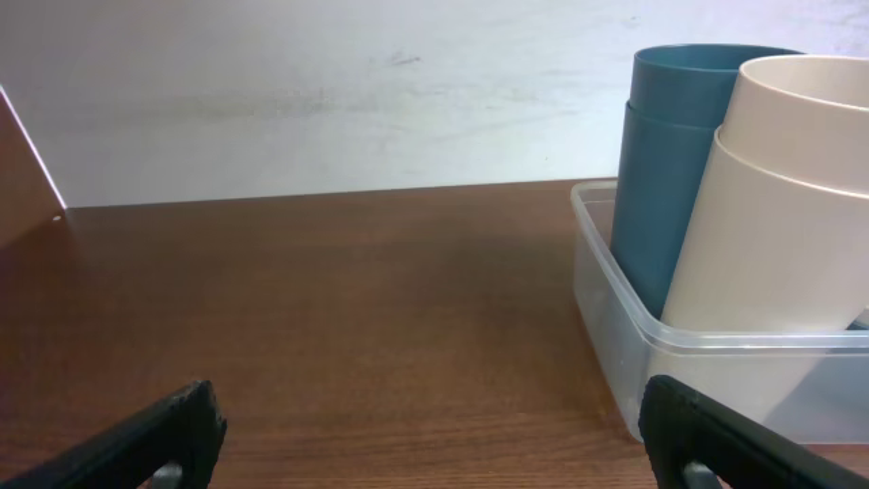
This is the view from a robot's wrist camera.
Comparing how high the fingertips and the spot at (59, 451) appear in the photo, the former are higher.
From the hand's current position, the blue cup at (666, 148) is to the right.
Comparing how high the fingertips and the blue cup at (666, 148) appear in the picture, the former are lower.
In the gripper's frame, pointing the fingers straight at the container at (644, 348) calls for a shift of 109 mm to the right and 75 mm down.
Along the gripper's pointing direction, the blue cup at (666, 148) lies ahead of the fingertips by 186 mm.
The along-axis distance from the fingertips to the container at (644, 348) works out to 109 mm.
